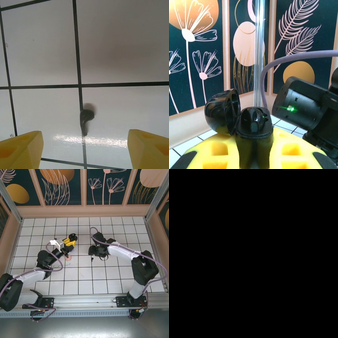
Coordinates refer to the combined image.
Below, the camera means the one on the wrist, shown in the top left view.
What's the approach distance from the fingertips to the black earbud located at (x=85, y=117)? Estimated 5.6 cm.
side-to-side offset of the black earbud located at (x=85, y=117) from fingertips Roughly 0.2 cm right for the black earbud located at (x=85, y=117).
